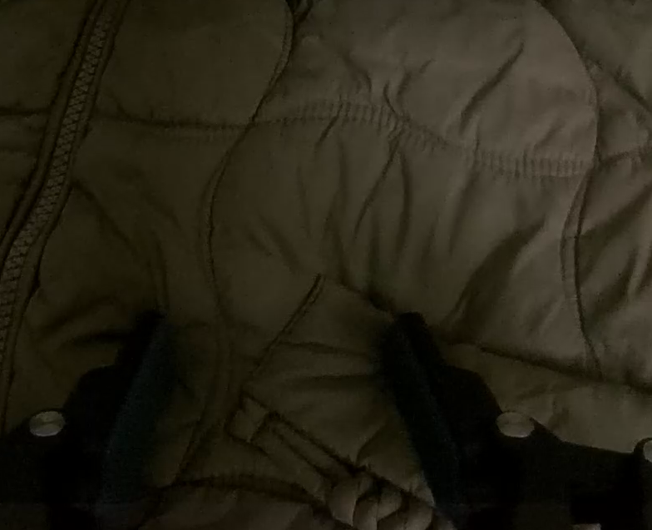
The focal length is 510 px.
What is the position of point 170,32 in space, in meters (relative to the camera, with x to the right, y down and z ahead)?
(-0.046, -0.068, 0.135)

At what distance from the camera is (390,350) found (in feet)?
0.365

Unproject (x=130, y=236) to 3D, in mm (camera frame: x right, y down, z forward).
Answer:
(-49, -6, 121)

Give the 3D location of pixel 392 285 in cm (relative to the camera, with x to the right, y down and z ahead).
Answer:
(1.6, 0.5, 12.3)

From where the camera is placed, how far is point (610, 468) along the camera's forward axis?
0.245 feet

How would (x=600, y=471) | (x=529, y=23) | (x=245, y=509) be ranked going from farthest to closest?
1. (x=529, y=23)
2. (x=245, y=509)
3. (x=600, y=471)

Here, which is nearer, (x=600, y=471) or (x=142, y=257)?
(x=600, y=471)

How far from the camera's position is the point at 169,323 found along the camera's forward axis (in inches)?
4.35

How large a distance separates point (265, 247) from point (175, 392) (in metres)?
0.041

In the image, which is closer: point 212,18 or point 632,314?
point 632,314

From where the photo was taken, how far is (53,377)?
0.110 metres

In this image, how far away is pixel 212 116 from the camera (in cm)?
12.6

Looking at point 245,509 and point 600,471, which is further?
point 245,509

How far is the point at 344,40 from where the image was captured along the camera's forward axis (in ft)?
0.434

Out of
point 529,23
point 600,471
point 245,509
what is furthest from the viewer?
point 529,23

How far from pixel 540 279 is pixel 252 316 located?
0.069 meters

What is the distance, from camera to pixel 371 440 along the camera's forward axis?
0.110m

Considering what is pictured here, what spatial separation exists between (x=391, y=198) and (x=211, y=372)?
6.0cm

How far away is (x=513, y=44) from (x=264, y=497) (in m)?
0.136

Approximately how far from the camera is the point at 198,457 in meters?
0.111

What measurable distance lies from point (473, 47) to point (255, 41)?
0.205 feet

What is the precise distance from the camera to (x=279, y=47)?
0.132 meters

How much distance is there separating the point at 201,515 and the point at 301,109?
4.03 inches
